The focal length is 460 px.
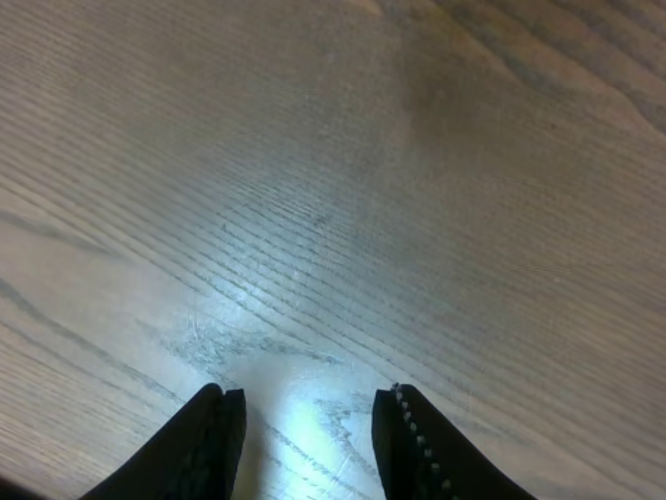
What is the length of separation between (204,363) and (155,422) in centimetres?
5.8

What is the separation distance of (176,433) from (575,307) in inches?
9.65

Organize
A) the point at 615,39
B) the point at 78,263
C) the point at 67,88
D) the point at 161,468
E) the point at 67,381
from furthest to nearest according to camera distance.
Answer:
the point at 67,381 > the point at 78,263 > the point at 67,88 > the point at 615,39 > the point at 161,468

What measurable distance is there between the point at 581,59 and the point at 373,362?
0.635ft

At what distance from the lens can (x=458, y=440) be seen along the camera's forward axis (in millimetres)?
71

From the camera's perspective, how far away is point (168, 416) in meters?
0.29

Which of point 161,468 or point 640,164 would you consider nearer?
point 161,468

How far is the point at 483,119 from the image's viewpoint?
0.778 ft

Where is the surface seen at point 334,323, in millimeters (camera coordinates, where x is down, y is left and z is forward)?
(43, 0, 268)

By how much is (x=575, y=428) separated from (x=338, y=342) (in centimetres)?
14.9

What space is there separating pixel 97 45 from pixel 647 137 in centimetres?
29.2

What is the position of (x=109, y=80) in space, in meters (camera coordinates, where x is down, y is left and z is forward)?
(-0.094, 0.124, 0.244)

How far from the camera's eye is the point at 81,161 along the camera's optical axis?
0.839ft

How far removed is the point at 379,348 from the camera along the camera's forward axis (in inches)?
10.63

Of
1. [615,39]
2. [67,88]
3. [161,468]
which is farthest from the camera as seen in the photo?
[67,88]

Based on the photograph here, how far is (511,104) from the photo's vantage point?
0.769ft

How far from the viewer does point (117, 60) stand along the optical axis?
0.24 meters

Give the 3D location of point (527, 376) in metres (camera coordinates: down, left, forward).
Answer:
(0.073, -0.112, 0.268)

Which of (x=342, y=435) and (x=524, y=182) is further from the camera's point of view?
(x=342, y=435)

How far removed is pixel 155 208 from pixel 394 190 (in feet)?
0.45

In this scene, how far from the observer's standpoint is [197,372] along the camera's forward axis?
282 millimetres

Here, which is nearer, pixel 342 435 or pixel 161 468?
pixel 161 468

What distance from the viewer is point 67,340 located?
0.28 meters
